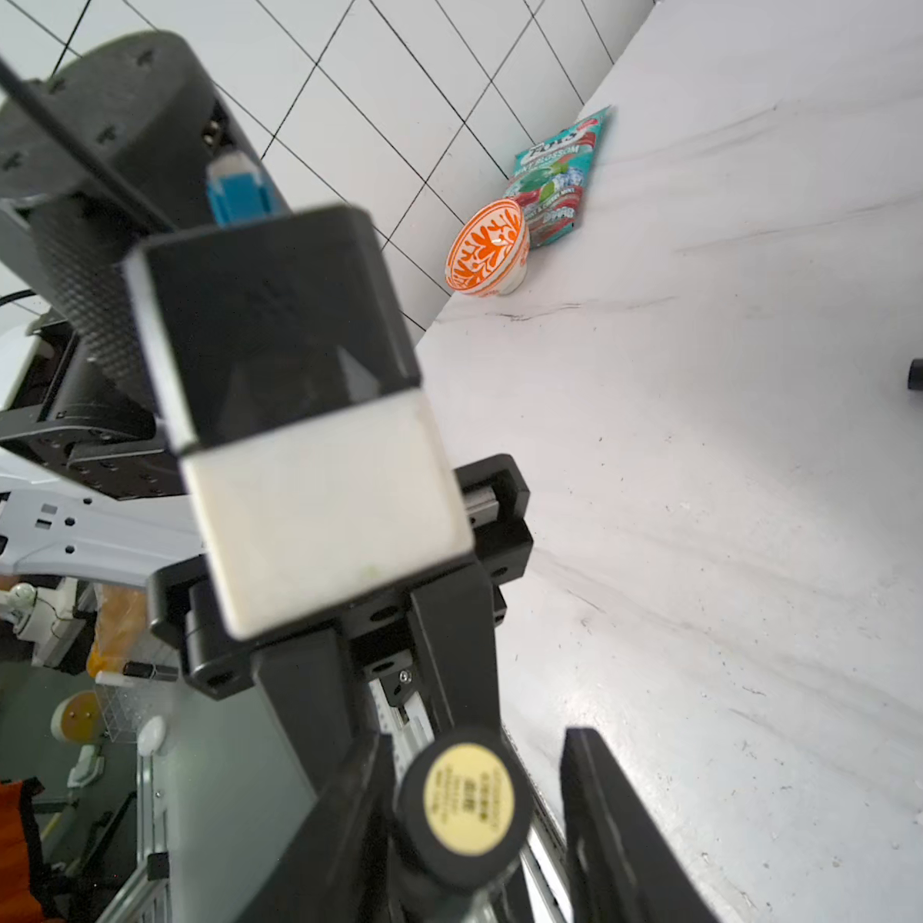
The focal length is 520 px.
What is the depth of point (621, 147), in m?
0.590
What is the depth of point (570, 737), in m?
0.096
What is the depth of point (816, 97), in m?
0.447
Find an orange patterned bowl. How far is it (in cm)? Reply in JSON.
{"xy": [483, 264], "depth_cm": 61.5}
